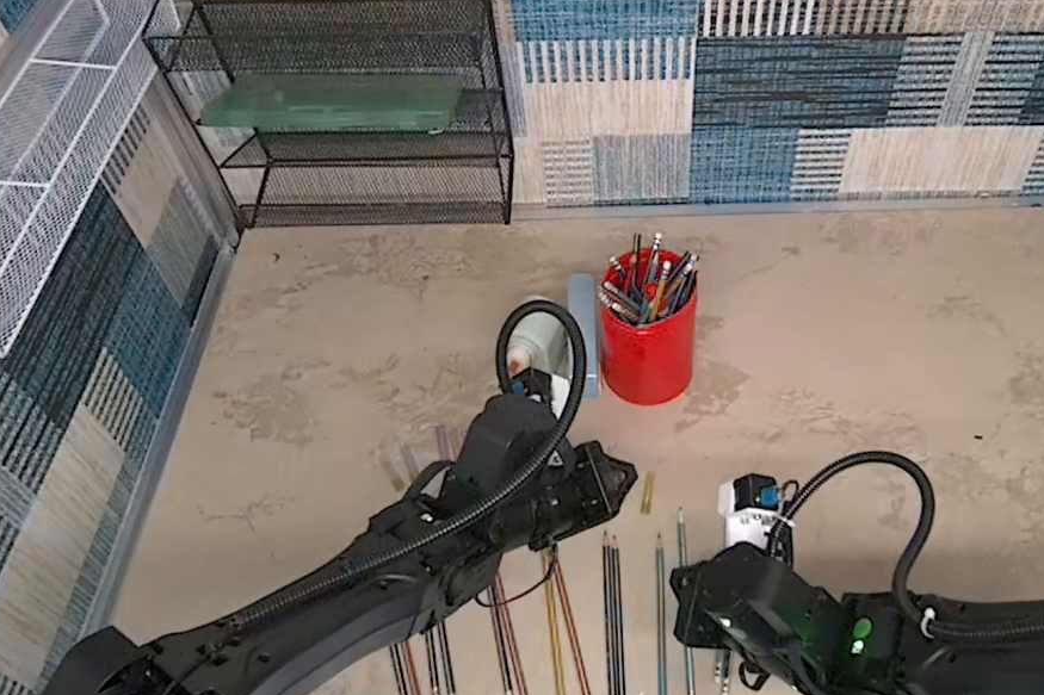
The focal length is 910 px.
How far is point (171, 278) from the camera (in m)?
1.13
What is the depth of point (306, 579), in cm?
54.9
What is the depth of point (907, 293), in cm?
114.8
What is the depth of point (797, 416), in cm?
103.0
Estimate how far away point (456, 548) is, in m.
0.62
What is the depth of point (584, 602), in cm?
89.1
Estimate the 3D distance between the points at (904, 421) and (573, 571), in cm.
40.5
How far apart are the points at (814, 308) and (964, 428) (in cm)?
22.5
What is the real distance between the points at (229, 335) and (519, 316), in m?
0.55
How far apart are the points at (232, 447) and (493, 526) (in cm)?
50.9
